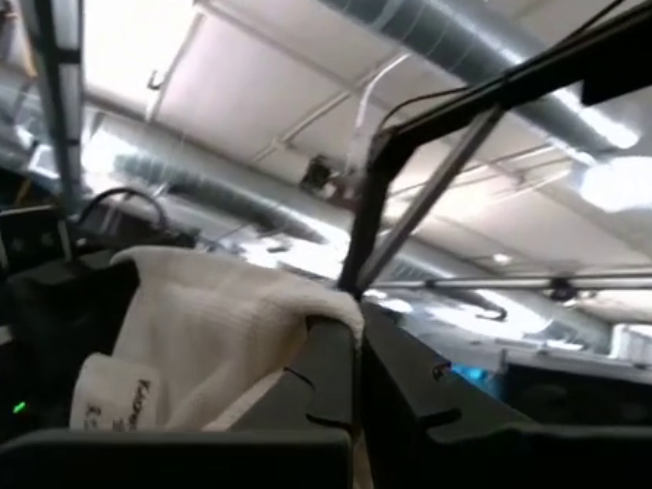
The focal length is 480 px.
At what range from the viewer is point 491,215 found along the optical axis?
404.2 cm

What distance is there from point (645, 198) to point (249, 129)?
272.9 centimetres

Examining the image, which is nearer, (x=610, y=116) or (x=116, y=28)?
(x=610, y=116)

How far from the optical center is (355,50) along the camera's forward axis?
2758 millimetres

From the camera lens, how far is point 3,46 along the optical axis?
10.974 ft

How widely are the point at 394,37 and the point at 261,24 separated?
1.308 m

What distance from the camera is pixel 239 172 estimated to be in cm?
433.8

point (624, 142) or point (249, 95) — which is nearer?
point (624, 142)

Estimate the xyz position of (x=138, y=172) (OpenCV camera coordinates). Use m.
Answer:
(-1.747, -0.674, 4.344)

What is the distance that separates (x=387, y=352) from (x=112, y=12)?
348.1 cm

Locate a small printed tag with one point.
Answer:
(110, 396)

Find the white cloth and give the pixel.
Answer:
(205, 331)

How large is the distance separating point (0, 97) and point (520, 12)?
12.169ft

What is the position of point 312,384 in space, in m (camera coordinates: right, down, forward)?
(-0.002, 0.020, 0.069)

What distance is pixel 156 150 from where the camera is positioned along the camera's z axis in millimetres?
4090

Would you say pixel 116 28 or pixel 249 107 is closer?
pixel 116 28

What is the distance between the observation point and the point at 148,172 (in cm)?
430.3

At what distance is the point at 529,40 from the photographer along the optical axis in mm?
1797

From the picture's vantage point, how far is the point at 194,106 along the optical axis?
3728mm
